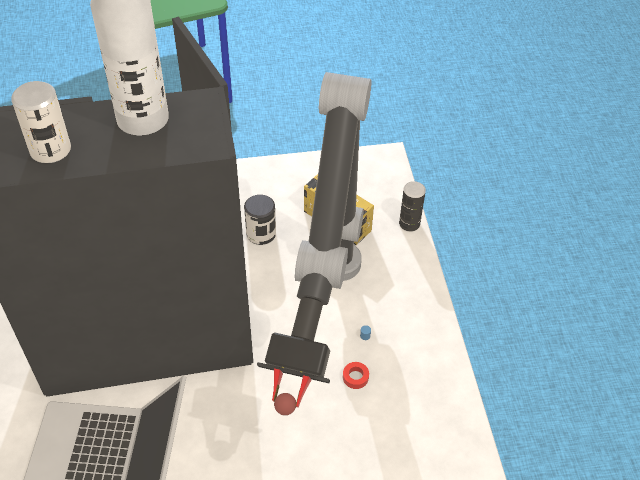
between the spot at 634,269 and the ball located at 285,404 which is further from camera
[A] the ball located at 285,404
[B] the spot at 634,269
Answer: B
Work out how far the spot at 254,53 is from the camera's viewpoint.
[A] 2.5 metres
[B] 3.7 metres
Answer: B
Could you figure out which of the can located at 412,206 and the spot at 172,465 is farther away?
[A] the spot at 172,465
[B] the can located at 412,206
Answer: B
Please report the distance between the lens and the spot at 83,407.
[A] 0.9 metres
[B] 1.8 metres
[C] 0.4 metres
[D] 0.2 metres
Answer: B
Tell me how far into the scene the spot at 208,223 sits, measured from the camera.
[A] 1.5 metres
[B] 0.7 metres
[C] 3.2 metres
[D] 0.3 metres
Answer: A
